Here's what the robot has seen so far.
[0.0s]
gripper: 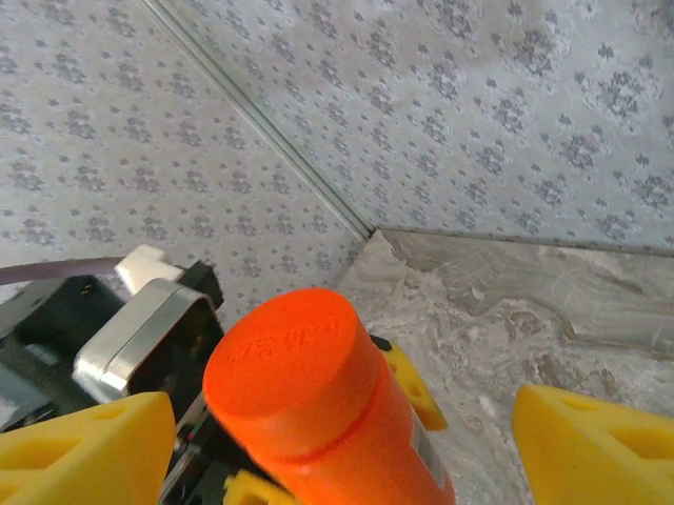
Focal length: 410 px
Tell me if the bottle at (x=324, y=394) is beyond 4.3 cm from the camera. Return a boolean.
true
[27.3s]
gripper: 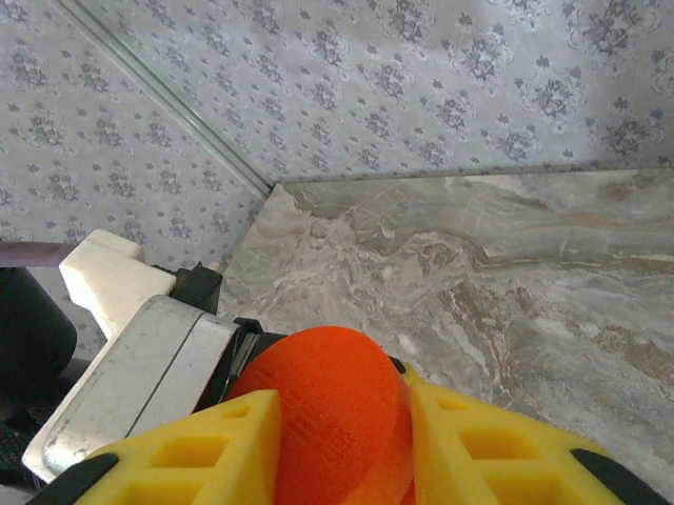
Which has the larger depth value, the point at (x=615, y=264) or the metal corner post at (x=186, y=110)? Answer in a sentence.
Of the point at (x=615, y=264) and the metal corner post at (x=186, y=110), the one farther from the camera is the metal corner post at (x=186, y=110).
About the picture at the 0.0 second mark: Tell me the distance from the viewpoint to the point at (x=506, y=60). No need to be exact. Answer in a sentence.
Relative to the camera, the point at (x=506, y=60) sits at a depth of 42 cm.
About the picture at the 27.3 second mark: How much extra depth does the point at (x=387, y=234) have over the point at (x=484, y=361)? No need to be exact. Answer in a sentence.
The distance from the camera to the point at (x=387, y=234) minus the distance to the point at (x=484, y=361) comes out to 18 cm.
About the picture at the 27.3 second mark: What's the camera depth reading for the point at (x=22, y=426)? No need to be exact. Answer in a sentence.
The depth of the point at (x=22, y=426) is 15 cm.
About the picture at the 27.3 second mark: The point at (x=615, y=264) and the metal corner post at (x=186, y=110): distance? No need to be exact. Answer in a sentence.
The metal corner post at (x=186, y=110) lies at a distance from the point at (x=615, y=264) of about 72 cm.
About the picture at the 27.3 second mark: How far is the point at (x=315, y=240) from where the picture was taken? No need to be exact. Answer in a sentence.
Looking through the camera, the point at (x=315, y=240) is about 69 cm away.
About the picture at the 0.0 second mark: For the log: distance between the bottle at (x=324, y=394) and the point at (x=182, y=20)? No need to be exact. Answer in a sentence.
Measured in 3D, the distance from the bottle at (x=324, y=394) to the point at (x=182, y=20) is 80 cm.
